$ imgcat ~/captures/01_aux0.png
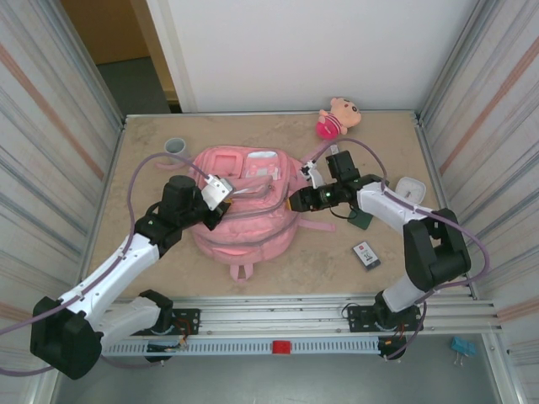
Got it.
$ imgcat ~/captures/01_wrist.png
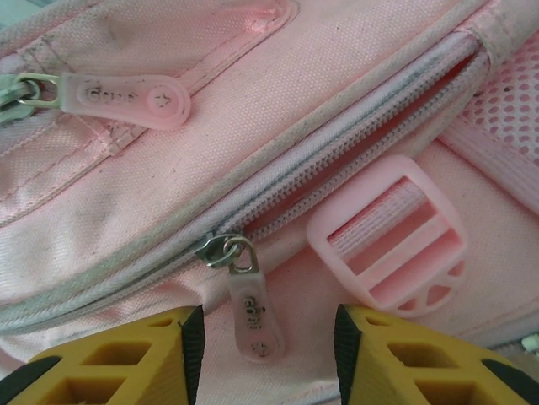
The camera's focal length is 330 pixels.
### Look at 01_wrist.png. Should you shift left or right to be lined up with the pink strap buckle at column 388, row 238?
My answer: right.

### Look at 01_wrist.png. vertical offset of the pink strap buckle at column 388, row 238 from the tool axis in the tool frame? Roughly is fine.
You need 0.03m up.

